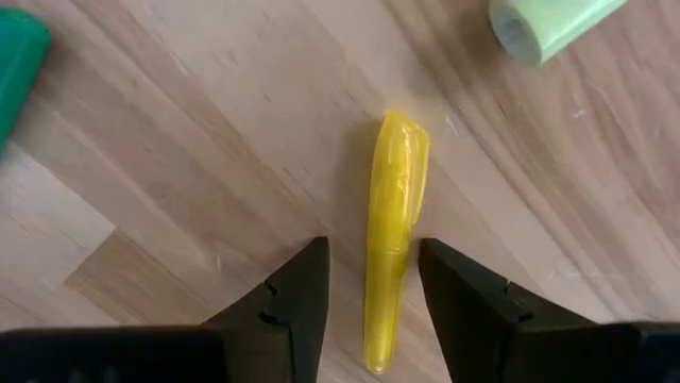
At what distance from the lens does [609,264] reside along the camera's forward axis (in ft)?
0.339

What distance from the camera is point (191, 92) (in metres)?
0.087

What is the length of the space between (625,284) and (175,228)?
13.9cm

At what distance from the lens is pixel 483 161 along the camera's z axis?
9.2 centimetres

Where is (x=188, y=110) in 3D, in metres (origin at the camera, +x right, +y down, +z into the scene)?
(-0.041, -0.021, 0.089)

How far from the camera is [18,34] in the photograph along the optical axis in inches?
3.08

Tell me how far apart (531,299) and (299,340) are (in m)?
0.045

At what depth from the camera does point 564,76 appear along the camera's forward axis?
85 mm

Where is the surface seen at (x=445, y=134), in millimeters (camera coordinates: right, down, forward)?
(26, -15, 90)

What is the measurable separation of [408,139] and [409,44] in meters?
0.023

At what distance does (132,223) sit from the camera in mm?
101

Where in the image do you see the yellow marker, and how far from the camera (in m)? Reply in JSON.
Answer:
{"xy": [392, 230], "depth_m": 0.092}

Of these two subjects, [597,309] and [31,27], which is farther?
[597,309]

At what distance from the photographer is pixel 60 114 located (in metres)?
0.089

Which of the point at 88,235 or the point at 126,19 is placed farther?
the point at 88,235

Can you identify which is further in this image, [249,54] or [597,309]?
[597,309]

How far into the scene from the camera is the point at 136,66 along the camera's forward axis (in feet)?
0.279

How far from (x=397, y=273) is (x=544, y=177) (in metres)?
0.049
